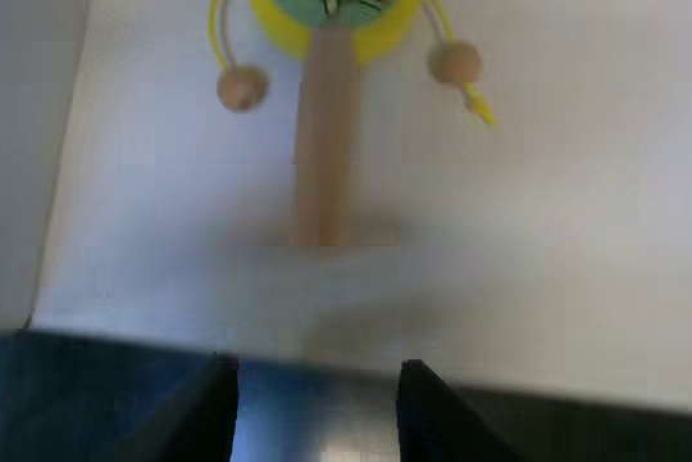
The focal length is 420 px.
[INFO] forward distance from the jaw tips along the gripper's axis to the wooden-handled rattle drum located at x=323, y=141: 0.043 metres.
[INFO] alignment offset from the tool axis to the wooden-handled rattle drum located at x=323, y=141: Right 0.001 metres, then up 0.045 metres.
